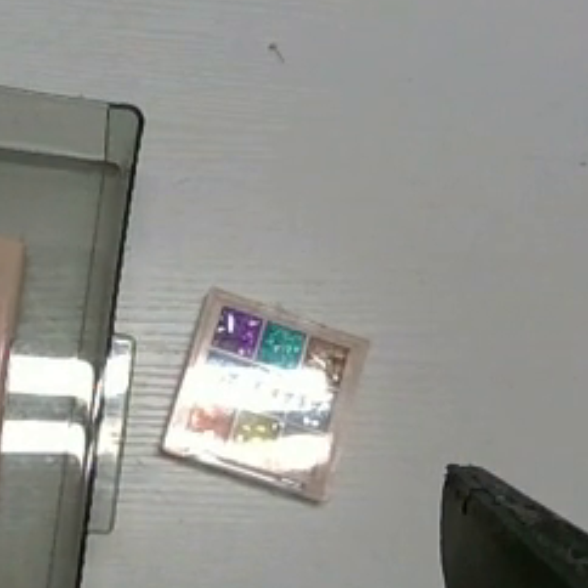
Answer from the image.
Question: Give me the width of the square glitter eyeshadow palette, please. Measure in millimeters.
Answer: I'd put it at 68 mm.

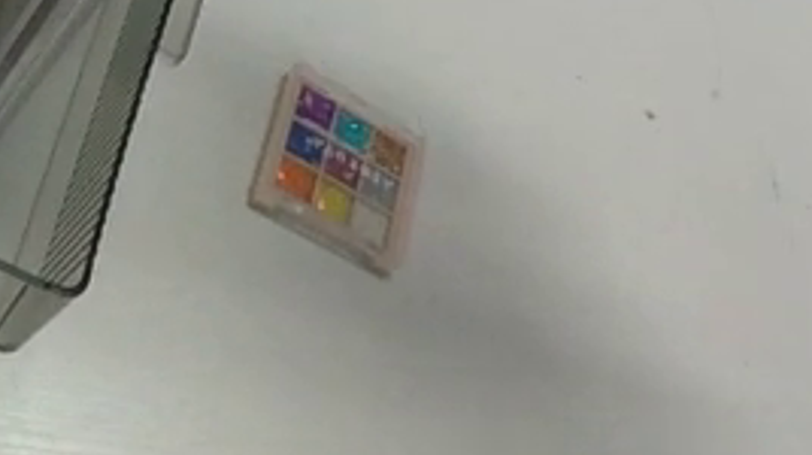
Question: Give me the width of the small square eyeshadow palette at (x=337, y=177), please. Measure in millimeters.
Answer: I'd put it at 71 mm.

